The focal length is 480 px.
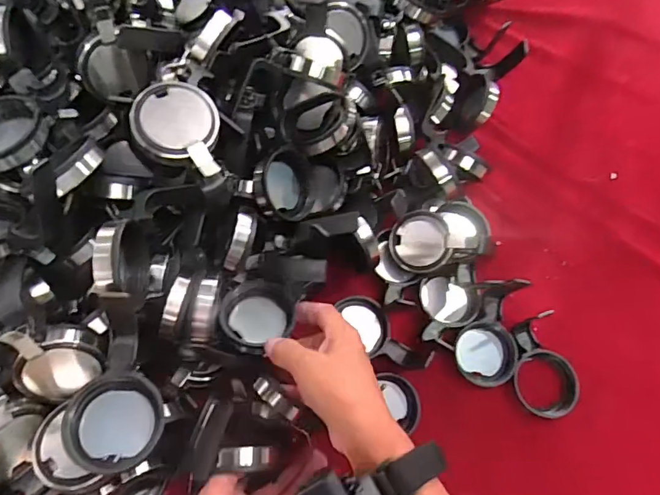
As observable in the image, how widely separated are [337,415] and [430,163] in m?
0.30

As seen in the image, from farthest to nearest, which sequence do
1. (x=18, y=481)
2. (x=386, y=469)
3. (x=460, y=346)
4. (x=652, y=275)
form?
(x=652, y=275) → (x=460, y=346) → (x=18, y=481) → (x=386, y=469)

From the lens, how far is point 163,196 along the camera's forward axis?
1.395 ft

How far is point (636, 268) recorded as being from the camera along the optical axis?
2.093ft

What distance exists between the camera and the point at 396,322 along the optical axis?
0.55 meters

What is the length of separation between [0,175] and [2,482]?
0.839 feet

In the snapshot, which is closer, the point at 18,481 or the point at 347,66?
the point at 18,481

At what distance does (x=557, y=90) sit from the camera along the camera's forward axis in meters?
0.71

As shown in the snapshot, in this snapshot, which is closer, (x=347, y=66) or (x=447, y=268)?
(x=347, y=66)

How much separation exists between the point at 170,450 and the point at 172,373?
0.238 ft

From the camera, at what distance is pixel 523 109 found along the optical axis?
71.7 cm

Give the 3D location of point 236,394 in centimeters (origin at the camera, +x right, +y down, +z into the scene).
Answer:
(-9.2, 14.3, 46.6)

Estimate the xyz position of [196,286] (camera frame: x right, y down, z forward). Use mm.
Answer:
(-117, 34, 415)

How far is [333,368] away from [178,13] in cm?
44.2

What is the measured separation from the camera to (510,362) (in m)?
0.56

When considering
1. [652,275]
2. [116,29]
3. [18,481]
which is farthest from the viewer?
[652,275]

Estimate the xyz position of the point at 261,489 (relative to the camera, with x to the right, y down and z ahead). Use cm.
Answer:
(-6.4, 22.5, 44.5)

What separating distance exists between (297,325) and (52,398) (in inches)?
8.58

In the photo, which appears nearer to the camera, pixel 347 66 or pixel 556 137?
pixel 347 66

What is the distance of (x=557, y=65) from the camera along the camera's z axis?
719 mm

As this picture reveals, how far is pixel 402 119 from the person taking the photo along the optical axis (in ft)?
1.88

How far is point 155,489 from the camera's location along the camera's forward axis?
0.46 metres

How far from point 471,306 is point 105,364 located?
398mm
